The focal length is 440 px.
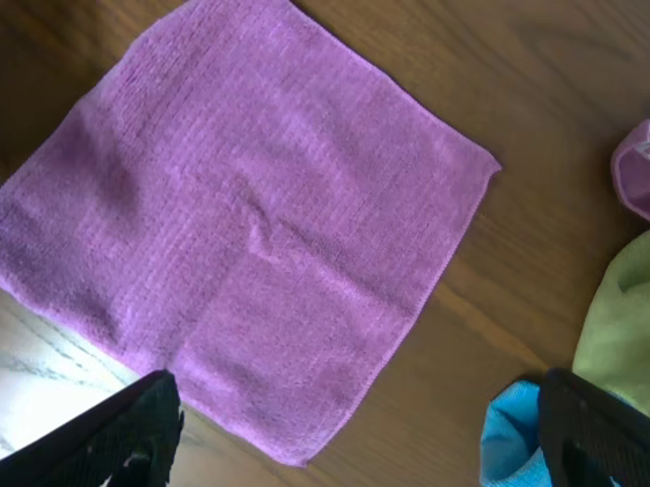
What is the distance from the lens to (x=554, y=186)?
0.361m

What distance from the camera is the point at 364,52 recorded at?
13.96 inches

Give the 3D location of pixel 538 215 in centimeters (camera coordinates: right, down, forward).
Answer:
(18.0, -2.3, 35.9)

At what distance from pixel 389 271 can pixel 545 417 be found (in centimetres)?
26.3

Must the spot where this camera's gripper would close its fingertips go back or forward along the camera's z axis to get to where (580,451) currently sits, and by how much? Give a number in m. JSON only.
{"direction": "back", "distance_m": 0.023}

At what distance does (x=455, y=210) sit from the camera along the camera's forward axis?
35.4 centimetres

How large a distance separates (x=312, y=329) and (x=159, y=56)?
0.242 metres

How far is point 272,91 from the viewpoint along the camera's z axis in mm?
348

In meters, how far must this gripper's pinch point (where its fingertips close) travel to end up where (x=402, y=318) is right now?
0.259

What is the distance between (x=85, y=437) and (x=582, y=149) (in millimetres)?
408

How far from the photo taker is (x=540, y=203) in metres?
0.360

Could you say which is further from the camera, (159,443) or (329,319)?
(329,319)

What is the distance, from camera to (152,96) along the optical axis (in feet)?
1.123

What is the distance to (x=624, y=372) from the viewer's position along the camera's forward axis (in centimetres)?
32.4

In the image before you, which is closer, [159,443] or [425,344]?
[159,443]

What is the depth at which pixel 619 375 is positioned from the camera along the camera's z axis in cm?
32.5

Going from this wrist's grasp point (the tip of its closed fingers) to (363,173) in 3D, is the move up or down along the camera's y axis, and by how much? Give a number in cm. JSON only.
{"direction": "up", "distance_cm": 9.0}

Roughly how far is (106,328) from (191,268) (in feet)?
0.247

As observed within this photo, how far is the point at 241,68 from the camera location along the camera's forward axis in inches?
13.68

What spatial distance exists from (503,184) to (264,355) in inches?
9.36

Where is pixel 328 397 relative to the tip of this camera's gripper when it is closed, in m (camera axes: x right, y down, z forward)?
(-0.003, 0.085, 0.248)

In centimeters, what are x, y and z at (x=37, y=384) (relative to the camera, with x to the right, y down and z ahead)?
(-20.9, 10.3, 33.1)

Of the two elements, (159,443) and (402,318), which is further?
(402,318)

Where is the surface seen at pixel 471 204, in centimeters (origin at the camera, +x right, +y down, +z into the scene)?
(12.1, -3.2, 35.5)

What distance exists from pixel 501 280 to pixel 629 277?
0.102 m
